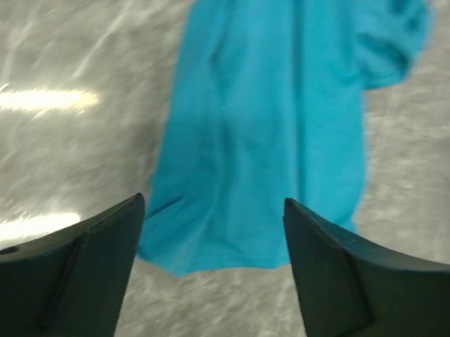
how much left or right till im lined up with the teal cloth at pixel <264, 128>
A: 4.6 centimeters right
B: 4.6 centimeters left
A
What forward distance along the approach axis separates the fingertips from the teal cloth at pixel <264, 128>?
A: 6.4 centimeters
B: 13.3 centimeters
B
